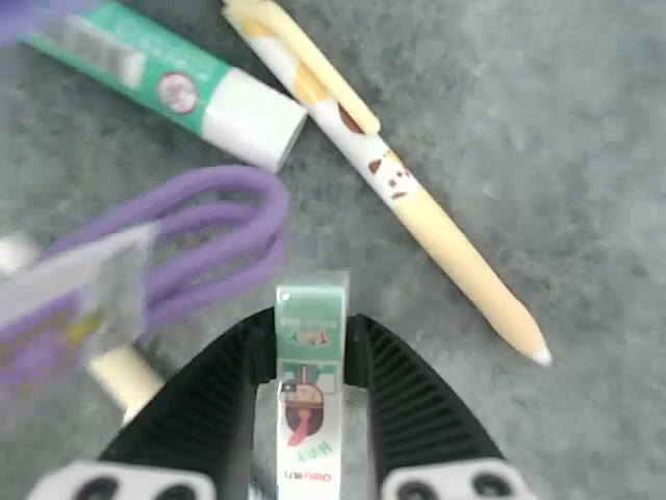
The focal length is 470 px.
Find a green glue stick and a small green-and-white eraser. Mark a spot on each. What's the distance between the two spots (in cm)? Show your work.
Green glue stick: at (157, 76), depth ≈ 11.3 cm
Small green-and-white eraser: at (309, 396), depth ≈ 12.5 cm
Offset across the image ≈ 8.8 cm
Depth offset = 12.5 − 11.3 = 1.2 cm
Distance = √(offset across the image² + depth offset²) = √(8.8² + 1.2²) = 8.9 cm
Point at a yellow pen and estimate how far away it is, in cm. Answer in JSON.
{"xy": [416, 208], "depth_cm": 13.1}
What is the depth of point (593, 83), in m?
0.132
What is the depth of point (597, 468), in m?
0.158
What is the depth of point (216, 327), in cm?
14.8
